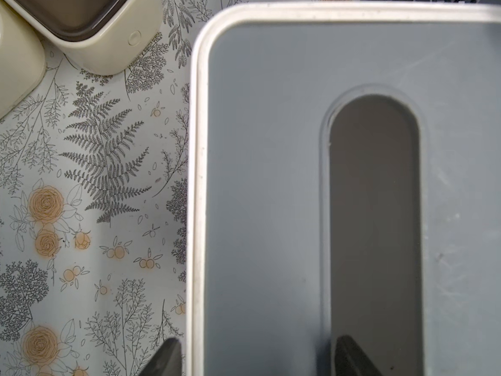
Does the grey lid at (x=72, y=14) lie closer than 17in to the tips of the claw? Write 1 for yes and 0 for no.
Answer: 1
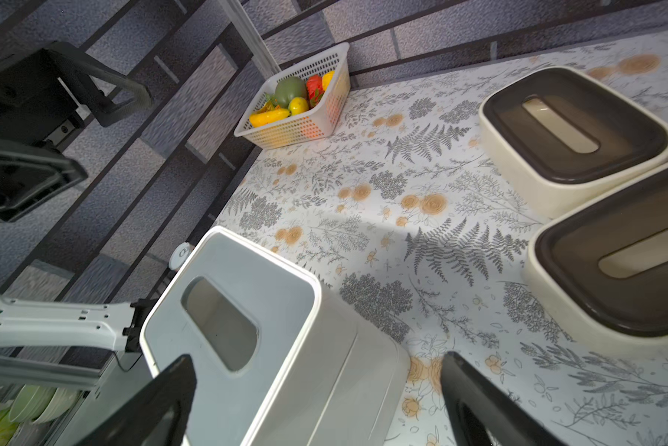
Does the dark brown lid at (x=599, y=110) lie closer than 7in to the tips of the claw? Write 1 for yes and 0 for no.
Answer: 0
